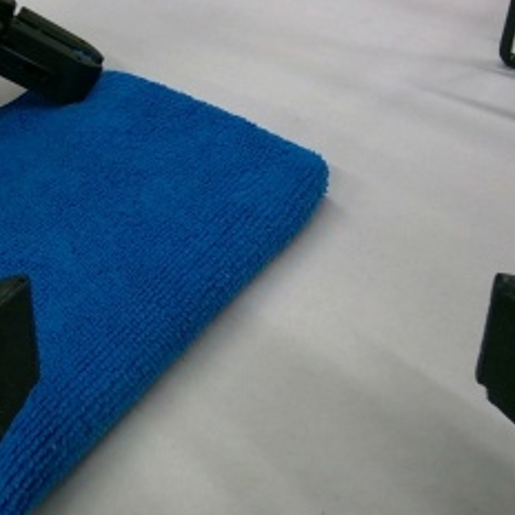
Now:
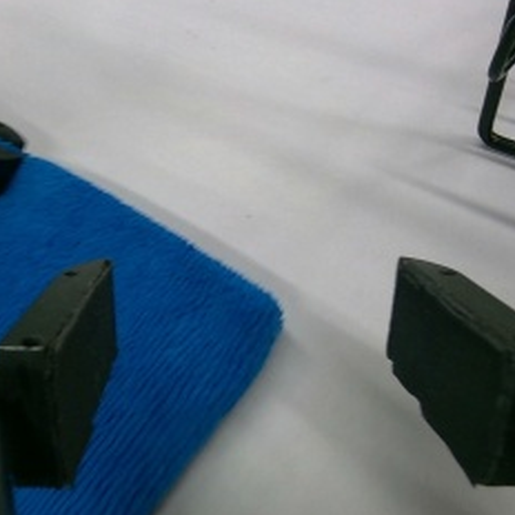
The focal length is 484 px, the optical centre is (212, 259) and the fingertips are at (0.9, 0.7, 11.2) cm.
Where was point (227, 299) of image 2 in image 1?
[283, 159]
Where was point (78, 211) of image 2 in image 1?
[154, 105]
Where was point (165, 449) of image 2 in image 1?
[232, 260]
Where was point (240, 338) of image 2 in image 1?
[294, 187]
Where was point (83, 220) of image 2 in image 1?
[158, 111]
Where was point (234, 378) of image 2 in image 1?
[289, 215]
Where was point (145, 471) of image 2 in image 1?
[216, 274]
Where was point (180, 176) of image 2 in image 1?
[238, 91]
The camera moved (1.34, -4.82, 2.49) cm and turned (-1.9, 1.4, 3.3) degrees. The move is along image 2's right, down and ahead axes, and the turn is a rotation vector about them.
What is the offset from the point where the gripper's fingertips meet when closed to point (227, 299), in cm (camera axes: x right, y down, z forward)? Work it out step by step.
In image 1: (283, 159)
Lens distortion: small
Corrected for the turn = (283, 159) rotated by (1.9, -1.4, -3.3) degrees = (265, 139)
Disparity in y = 139 - 299 = -160 px
Pixels from centre = 139 - 259 = -120 px
Depth = (focal length * move down - pixels from centre * move ahead) / disparity = (484 * (-4.82) - (-120) * 2.49) / (-160) = (-2332.88 - (-298.8)) / (-160) = -2034.08 / (-160) = 12.7 cm
Right of the camera = (x - centre x) * depth / focal length = (227 - 212) * 12.7 / 484 = 0.4 cm
Down from the camera = (y - centre y) * depth / focal length = (299 - 259) * 12.7 / 484 = 1.0 cm
Offset = (right, down, depth) - fingertips = (0.4, 1.0, 12.7) - (0.9, 0.7, 11.2) = (-0.5, 0.3, 1.5) cm
Between the fingers? maybe
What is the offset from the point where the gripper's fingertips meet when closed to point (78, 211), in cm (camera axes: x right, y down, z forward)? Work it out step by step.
In image 1: (154, 105)
Lens distortion: small
Corrected for the turn = (154, 105) rotated by (1.9, -1.4, -3.3) degrees = (132, 91)
Disparity in y = 91 - 211 = -120 px
Pixels from centre = 91 - 259 = -168 px
Depth = (focal length * move down - pixels from centre * move ahead) / disparity = (484 * (-4.82) - (-168) * 2.49) / (-120) = (-2332.88 - (-418.32)) / (-120) = -1914.56 / (-120) = 16.0 cm
Right of the camera = (x - centre x) * depth / focal length = (78 - 212) * 16.0 / 484 = -4.4 cm
Down from the camera = (y - centre y) * depth / focal length = (211 - 259) * 16.0 / 484 = -1.6 cm
Offset = (right, down, depth) - fingertips = (-4.4, -1.6, 16.0) - (0.9, 0.7, 11.2) = (-5.3, -2.3, 4.8) cm
Between the fingers? no
